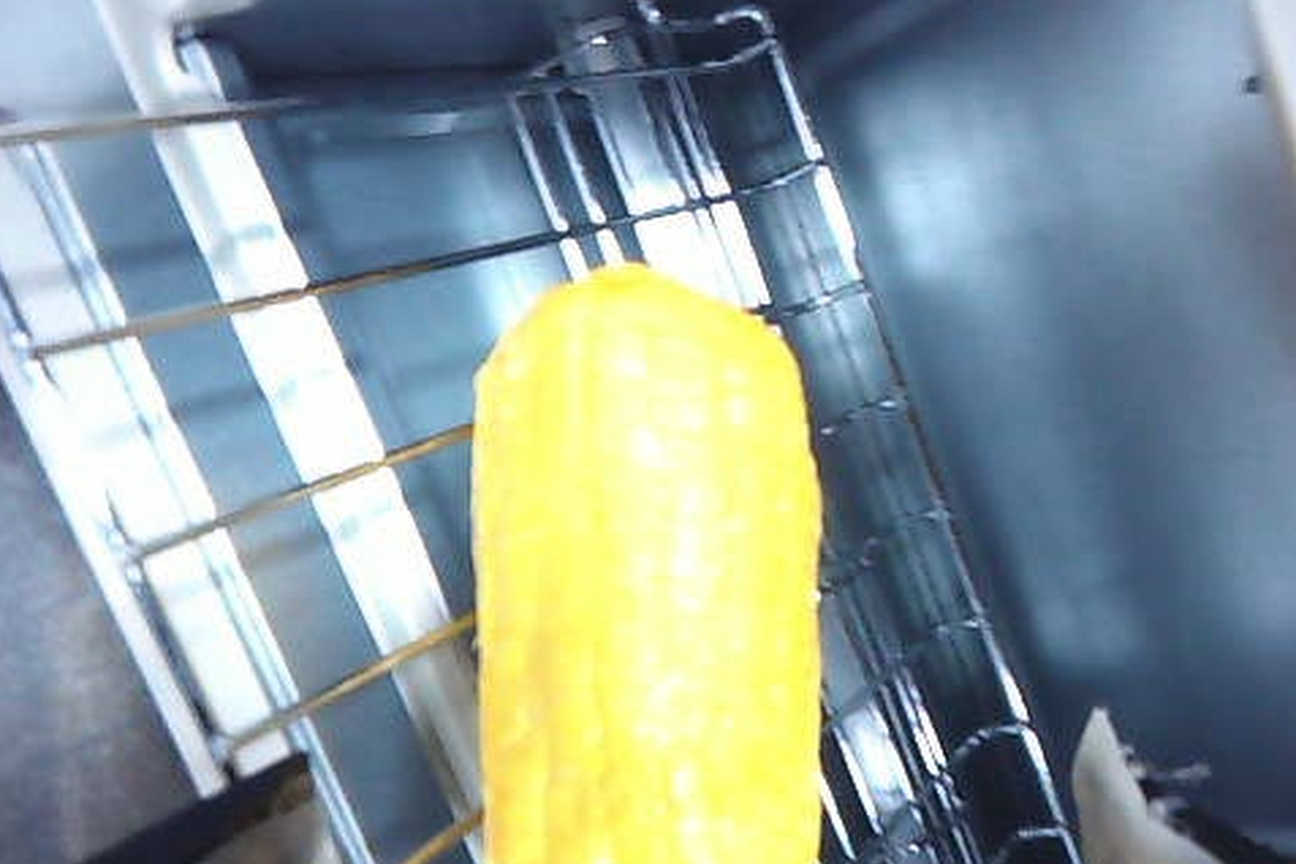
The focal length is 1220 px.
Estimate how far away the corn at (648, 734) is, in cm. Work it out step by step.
Physical size ≈ 3.4 cm
Endpoints: (482, 734), (819, 734)
Apparent size = 819 - 482 = 337 px
Distance = focal length · physical size / apparent size = 1220 · 3.4 / 337 = 12.3 cm
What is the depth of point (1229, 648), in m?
0.306
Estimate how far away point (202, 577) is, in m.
0.196
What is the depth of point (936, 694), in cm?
31.1
